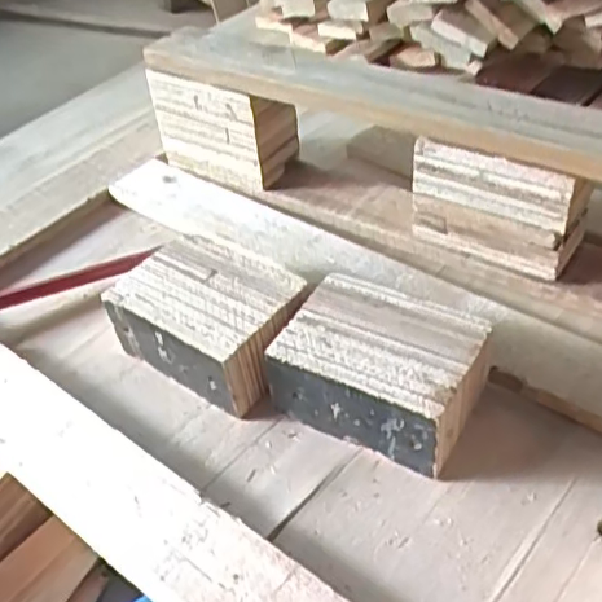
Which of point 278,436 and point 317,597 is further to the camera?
point 278,436

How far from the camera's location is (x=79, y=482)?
1.499 feet

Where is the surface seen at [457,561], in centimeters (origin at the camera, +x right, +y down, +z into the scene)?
(8.8, 14.6, 40.6)

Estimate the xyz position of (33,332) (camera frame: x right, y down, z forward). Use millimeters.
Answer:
(-212, 25, 587)

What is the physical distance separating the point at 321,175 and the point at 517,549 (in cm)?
41.7

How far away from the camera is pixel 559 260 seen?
0.546 metres

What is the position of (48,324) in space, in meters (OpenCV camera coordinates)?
(-0.202, 0.019, 0.594)

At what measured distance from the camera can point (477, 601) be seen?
388mm

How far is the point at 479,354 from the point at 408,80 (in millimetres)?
276

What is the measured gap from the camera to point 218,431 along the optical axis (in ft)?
1.615

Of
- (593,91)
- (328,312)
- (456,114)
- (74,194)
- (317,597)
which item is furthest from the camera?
(593,91)

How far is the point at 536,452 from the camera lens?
45.8 centimetres

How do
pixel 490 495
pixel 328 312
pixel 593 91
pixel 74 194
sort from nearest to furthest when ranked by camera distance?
pixel 490 495, pixel 328 312, pixel 74 194, pixel 593 91

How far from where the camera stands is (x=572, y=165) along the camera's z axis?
496mm

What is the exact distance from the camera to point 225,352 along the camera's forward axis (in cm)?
46.1

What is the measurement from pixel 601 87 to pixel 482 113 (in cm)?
40.0

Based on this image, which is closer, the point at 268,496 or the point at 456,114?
the point at 268,496

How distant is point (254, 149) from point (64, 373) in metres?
0.280

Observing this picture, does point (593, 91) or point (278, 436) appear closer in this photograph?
point (278, 436)

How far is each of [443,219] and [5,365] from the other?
348mm

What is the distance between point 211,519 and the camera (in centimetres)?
42.5

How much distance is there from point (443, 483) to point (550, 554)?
0.074 m

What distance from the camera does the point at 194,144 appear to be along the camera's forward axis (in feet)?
2.371
